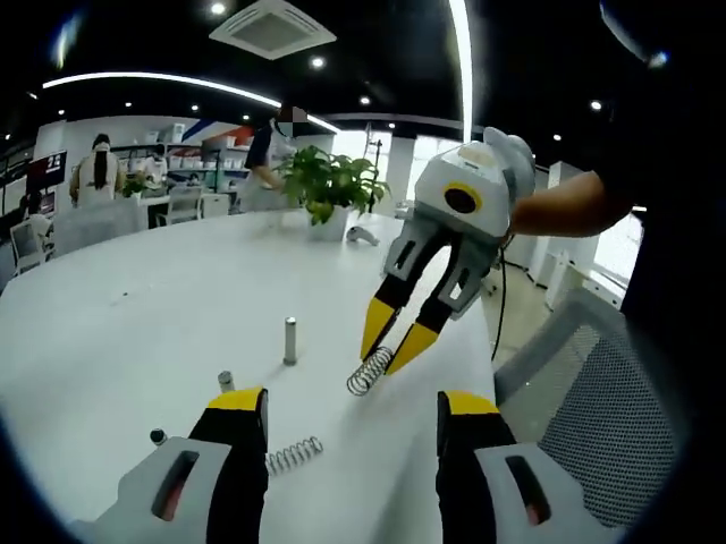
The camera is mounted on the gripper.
Give me the depth of the spot at pixel (547,334).
A. 5.0 centimetres B. 2.3 centimetres C. 10.6 centimetres D. 22.6 centimetres
D. 22.6 centimetres
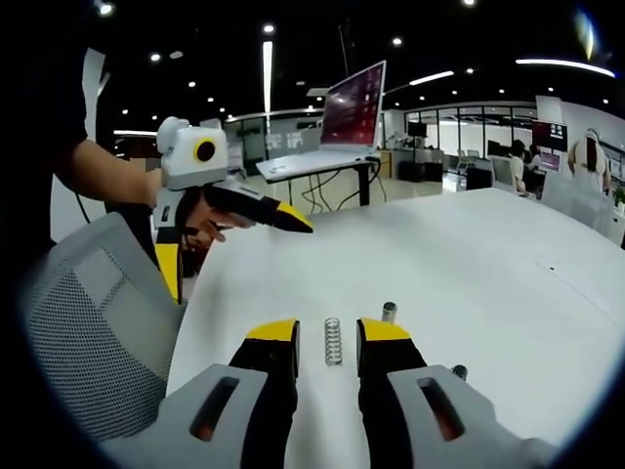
Give me the depth of the spot at pixel (402,164).
A. 126.2 centimetres B. 450.5 centimetres C. 238.4 centimetres
B. 450.5 centimetres
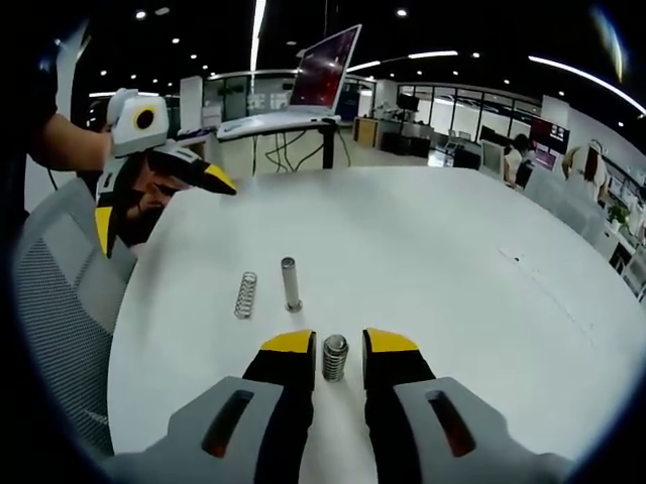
Give me the depth of the spot at pixel (375,147).
A. 452.5 centimetres B. 258.6 centimetres C. 147.8 centimetres
A. 452.5 centimetres
